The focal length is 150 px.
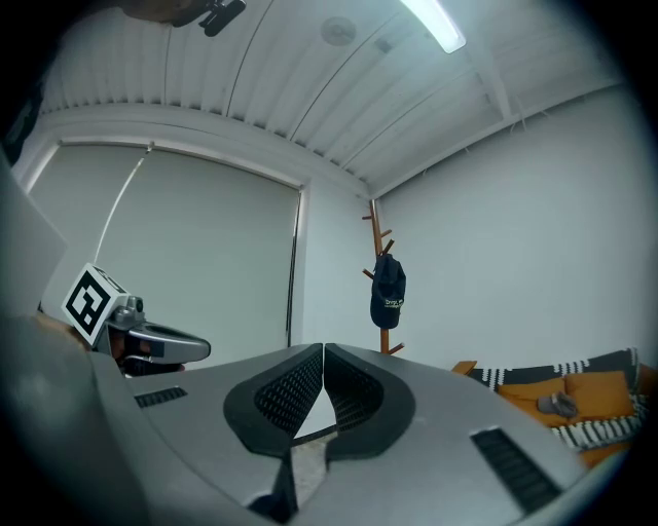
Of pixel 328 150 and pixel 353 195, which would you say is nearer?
pixel 328 150

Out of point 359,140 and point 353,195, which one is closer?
point 359,140

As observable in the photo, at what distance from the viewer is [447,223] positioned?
125.3cm

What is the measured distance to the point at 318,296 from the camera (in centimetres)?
129.8

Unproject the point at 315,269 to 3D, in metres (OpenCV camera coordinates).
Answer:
(-0.115, 0.049, 1.333)

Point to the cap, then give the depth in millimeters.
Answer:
[387,290], 528 millimeters

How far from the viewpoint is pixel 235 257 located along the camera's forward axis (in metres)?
1.190

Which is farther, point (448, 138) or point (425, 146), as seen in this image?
point (425, 146)

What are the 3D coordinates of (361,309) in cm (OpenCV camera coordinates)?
(33.4, 46.3, 152.0)

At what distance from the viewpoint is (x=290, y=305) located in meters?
1.365

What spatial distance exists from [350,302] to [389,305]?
0.970m

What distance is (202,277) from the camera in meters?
1.015

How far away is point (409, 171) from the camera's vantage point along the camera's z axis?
1.466 meters

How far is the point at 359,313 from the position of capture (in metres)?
1.495

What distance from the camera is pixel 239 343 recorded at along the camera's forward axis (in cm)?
107.3

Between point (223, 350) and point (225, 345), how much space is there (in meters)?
0.046

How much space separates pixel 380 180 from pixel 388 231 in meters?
1.495

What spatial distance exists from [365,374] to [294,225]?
1.596 meters
